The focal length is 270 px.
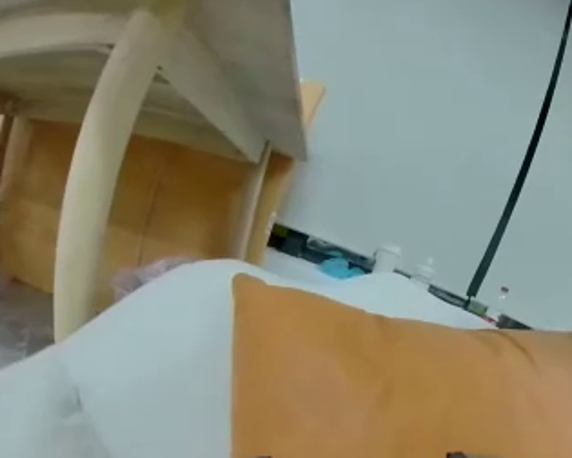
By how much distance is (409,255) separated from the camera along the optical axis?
1.114 metres

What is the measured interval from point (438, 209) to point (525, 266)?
0.555 m

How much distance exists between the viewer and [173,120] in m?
0.845

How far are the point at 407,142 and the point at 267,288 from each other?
1.146 meters

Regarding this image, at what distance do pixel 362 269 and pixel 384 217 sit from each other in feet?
0.802

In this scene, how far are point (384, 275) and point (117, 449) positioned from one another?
1.194 ft

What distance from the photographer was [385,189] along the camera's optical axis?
113.7 centimetres

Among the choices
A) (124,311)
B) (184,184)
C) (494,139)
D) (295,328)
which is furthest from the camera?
(494,139)

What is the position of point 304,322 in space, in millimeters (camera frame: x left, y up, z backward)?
(-10, -56, -161)

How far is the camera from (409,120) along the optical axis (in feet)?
3.700

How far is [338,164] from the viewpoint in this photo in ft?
3.827

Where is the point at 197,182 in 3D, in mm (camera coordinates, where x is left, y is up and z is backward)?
(287, 155, -951)

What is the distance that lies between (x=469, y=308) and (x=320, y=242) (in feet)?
2.522

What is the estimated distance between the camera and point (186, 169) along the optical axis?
95.7 cm

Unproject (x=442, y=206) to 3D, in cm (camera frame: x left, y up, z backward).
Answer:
(-65.7, 13.2, -109.9)

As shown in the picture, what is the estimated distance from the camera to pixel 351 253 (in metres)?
1.150

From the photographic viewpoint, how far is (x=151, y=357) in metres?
0.165

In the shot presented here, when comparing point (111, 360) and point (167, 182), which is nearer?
point (111, 360)

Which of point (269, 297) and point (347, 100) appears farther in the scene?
point (347, 100)

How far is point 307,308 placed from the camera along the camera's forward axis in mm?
172

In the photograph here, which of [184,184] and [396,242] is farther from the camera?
[396,242]

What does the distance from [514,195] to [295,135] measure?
1.069 m

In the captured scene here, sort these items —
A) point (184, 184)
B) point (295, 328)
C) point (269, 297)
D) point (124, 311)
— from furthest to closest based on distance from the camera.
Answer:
point (184, 184)
point (124, 311)
point (269, 297)
point (295, 328)
